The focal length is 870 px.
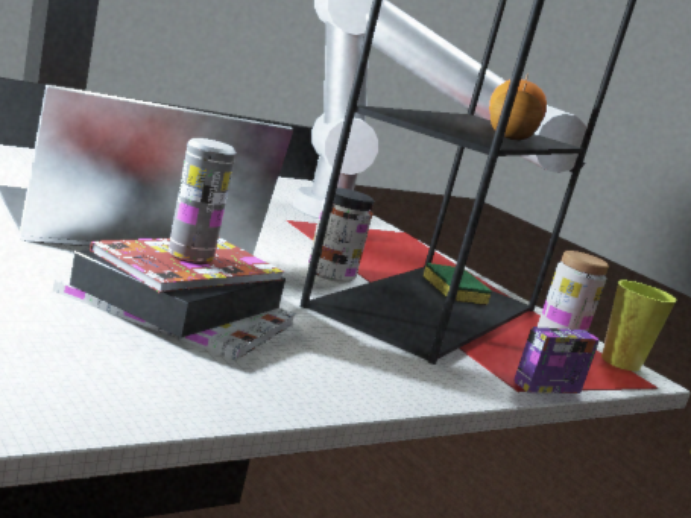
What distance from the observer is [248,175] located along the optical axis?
1.211 meters

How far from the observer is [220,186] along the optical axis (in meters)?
0.971

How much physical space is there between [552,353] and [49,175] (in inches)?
25.59

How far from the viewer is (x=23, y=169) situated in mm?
1462

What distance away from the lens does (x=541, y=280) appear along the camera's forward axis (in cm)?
136.5

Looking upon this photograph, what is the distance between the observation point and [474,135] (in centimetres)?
108.0

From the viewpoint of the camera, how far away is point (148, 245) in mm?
1017

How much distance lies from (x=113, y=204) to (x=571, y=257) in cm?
61.7

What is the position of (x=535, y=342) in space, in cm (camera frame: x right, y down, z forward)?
(22.6, 9.9, 102.9)

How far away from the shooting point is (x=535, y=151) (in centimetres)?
111.3

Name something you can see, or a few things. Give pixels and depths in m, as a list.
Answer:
- can (201,201): 0.967 m
- jar (345,236): 1.260 m
- book (179,274): 0.947 m

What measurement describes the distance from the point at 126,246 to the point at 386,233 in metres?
0.738

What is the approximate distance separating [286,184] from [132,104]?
2.599 feet

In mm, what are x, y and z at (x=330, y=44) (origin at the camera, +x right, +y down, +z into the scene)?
(-26, -381, 1579)

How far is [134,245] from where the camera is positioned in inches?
39.54
